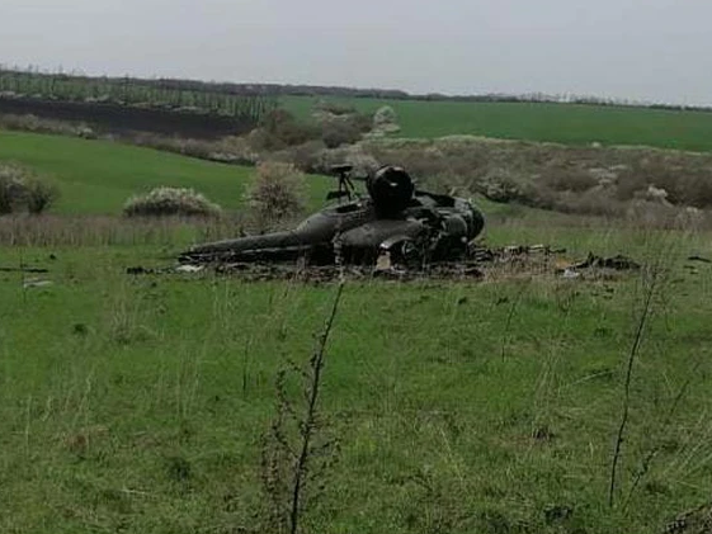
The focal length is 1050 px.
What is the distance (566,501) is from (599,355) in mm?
5749

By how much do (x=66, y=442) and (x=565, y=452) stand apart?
14.6ft

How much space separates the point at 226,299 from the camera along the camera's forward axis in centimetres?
1686

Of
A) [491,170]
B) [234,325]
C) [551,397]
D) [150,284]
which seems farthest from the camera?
[491,170]

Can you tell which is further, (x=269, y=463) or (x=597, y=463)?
(x=597, y=463)

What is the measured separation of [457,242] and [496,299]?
226 inches

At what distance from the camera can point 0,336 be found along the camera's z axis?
14.7m

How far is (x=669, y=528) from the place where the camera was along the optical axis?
5.49 m

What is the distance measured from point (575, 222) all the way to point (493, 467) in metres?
31.8

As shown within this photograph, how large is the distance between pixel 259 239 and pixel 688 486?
50.4ft

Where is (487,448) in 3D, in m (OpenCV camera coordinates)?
(1.17, 1.61, 9.41)

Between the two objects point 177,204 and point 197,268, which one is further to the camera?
point 177,204

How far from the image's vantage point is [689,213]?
41.6 m

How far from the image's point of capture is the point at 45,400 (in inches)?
429

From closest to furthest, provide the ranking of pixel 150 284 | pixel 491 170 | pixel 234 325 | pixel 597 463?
1. pixel 597 463
2. pixel 234 325
3. pixel 150 284
4. pixel 491 170

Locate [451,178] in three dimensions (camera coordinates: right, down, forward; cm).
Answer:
(549, -514, 6089)

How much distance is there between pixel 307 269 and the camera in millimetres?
21402

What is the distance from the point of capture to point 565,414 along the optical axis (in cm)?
1067

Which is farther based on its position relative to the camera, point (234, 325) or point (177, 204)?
point (177, 204)

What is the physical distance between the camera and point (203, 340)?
567 inches

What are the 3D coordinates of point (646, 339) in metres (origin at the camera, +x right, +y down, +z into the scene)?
(3.94, 0.98, 14.47)

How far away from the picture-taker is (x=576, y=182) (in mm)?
60892

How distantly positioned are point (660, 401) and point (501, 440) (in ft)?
8.01
